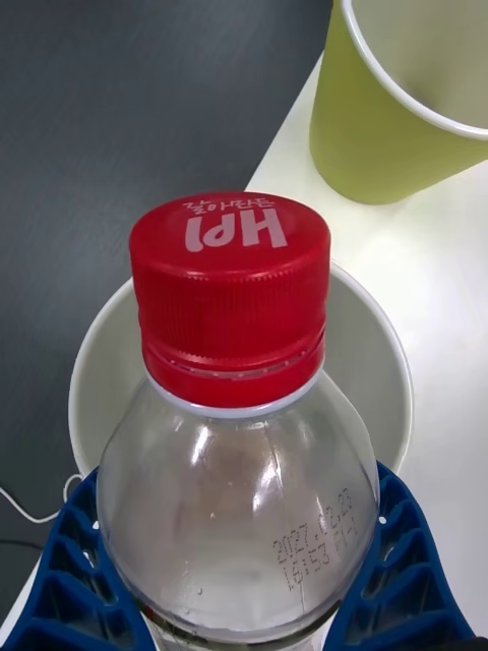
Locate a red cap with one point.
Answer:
[231, 274]

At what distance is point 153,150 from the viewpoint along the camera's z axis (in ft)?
3.870

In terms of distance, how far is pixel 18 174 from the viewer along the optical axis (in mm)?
1199

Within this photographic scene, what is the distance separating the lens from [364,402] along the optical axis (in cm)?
29.1

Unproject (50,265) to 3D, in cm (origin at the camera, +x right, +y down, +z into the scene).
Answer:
(-58.0, -18.6, 119.8)

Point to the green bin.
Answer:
[376, 154]

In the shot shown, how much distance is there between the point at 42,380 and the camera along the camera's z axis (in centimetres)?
120.3

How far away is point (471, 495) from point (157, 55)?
134.0 centimetres

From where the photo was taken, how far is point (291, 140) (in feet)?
1.522

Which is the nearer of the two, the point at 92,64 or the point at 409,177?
the point at 409,177

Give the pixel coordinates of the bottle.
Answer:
[235, 458]

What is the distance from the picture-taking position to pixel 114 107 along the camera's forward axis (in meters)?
1.186

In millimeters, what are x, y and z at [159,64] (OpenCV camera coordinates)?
(-248, -782, 1177)

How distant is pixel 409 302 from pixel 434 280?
0.133ft

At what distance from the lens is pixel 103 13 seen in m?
1.186

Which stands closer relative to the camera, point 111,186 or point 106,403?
point 106,403

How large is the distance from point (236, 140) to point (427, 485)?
1038 mm

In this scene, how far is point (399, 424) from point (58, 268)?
1178mm

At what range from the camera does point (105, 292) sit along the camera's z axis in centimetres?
119.4

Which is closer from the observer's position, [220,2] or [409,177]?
[409,177]
